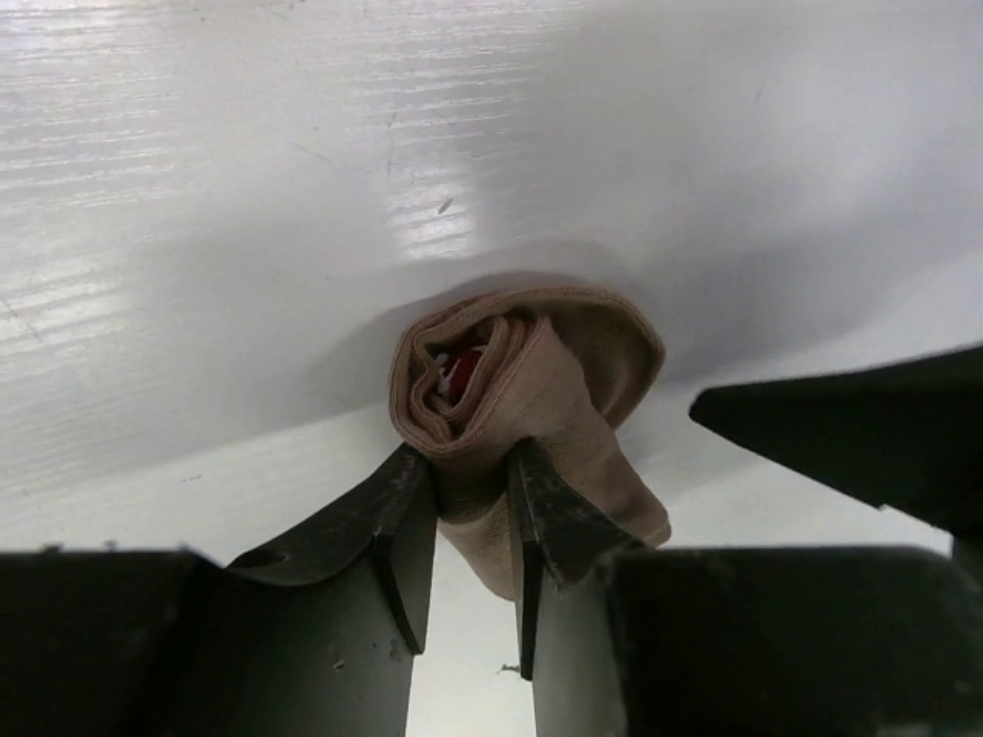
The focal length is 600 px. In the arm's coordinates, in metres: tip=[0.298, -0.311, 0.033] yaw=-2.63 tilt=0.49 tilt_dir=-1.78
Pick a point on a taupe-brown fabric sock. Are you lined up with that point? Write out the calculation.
Taupe-brown fabric sock: at (572, 356)
Going straight down, the gripper lands at: (472, 442)
Error right in the picture ≈ 0.027 m
Error up in the picture ≈ 0.018 m
Picture right, in the arm's axes = (cos(yaw), sin(yaw)) = (cos(-2.63), sin(-2.63)) = (-0.872, -0.490)
Picture up, in the arm's axes = (-sin(yaw), cos(yaw)) = (0.490, -0.872)
Move = error right · picture right + error up · picture up = 0.027 · (-0.872, -0.490) + 0.018 · (0.490, -0.872) = (-0.015, -0.029) m
Target = tip + move = (0.298, -0.311) + (-0.015, -0.029) = (0.283, -0.340) m
Distance to move = √((-0.015)² + (-0.029)²) = 0.033 m
Lined up (within 0.02 m)? 0.033 ≥ 0.02, so no
